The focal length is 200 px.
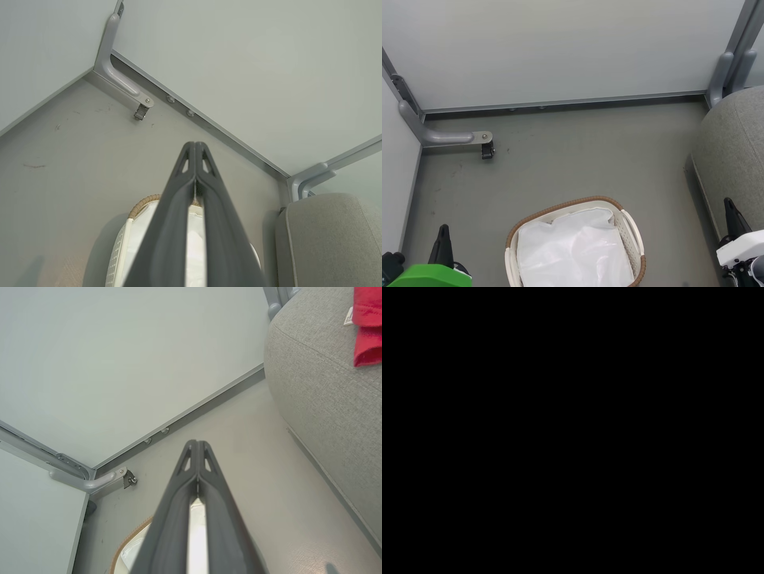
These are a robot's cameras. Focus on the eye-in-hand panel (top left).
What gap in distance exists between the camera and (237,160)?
0.865 metres

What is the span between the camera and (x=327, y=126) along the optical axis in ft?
2.268

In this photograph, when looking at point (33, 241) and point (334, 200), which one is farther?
point (334, 200)

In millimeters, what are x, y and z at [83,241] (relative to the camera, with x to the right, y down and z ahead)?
(-226, 207, 410)

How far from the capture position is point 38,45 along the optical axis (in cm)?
30.6

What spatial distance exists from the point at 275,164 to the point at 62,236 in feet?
2.674

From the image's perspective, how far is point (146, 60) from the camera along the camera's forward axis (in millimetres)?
660

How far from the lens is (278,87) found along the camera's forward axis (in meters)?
0.631

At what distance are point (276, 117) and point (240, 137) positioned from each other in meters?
0.165

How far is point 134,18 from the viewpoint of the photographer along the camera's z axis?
0.573m

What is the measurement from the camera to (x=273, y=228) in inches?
30.20

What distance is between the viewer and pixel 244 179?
82.5 centimetres

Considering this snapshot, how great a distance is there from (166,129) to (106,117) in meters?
0.210

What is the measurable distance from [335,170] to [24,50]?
106.1 centimetres

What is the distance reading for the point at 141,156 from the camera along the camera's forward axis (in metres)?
0.599

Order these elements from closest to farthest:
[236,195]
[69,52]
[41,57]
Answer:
1. [41,57]
2. [69,52]
3. [236,195]

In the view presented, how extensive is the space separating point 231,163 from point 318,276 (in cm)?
45.0

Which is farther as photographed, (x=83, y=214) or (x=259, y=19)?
(x=259, y=19)

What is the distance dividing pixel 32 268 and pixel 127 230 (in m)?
0.206

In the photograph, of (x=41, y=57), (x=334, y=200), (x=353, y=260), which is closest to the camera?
(x=41, y=57)

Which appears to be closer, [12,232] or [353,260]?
[12,232]

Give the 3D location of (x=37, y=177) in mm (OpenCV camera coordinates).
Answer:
(-337, 74, 421)

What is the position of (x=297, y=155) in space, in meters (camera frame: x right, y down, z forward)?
(0.450, 0.050, 0.815)
